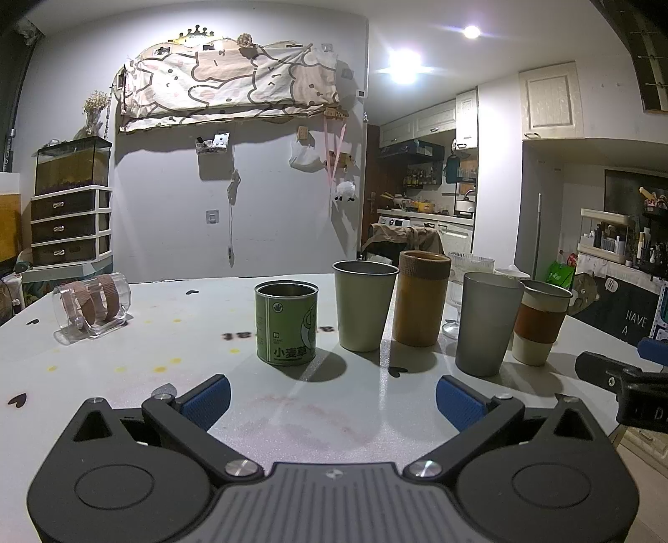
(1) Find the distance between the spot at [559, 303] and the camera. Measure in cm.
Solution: 33.0
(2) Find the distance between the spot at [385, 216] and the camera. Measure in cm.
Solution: 343.7
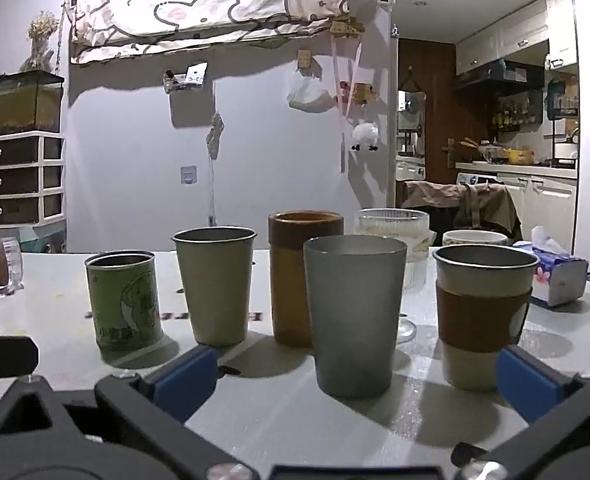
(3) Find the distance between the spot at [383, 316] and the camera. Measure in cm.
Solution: 30.6
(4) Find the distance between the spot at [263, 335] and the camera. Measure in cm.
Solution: 45.1
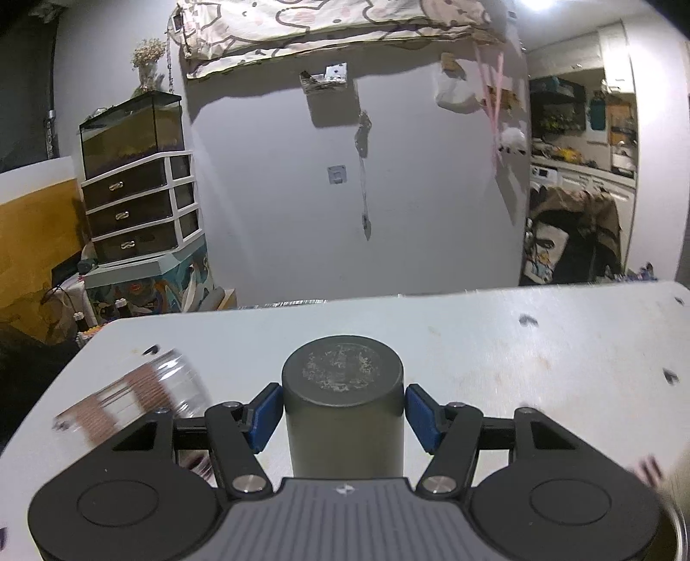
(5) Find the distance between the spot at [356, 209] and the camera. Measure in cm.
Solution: 101.3
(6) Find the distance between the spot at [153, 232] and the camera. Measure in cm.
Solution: 80.3
